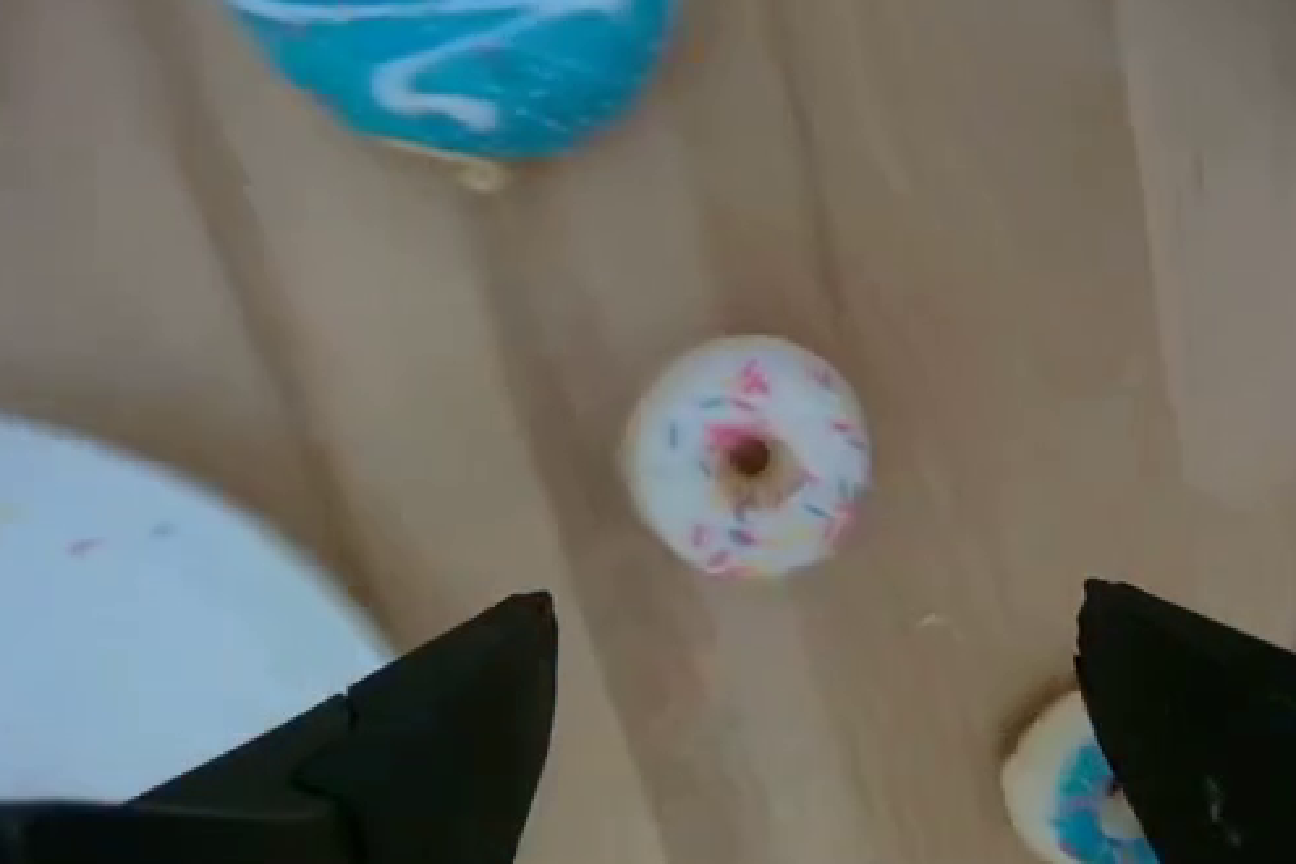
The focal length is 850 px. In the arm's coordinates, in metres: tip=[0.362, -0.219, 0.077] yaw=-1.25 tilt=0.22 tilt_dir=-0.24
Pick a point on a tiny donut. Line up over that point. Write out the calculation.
Tiny donut: pixel (747, 462)
Spot straight below the gripper: (747, 502)
Error right in the image ~ 0.001 m
Error up in the image ~ 0.007 m
Image right, in the arm's axes = (cos(yaw), sin(yaw)) = (cos(-1.25), sin(-1.25)) = (0.315, -0.949)
Image up, in the arm's axes = (-sin(yaw), cos(yaw)) = (0.949, 0.315)
Move = error right * image right + error up * image up = 0.001 * (0.315, -0.949) + 0.007 * (0.949, 0.315) = (0.007, 0.001) m
Target = tip + move = (0.362, -0.219) + (0.007, 0.001) = (0.369, -0.218) m
Length of the move = sqrt(0.007**2 + 0.001**2) = 0.007 m
Lined up before the move (within 0.02 m)? 0.007 < 0.02, so yes
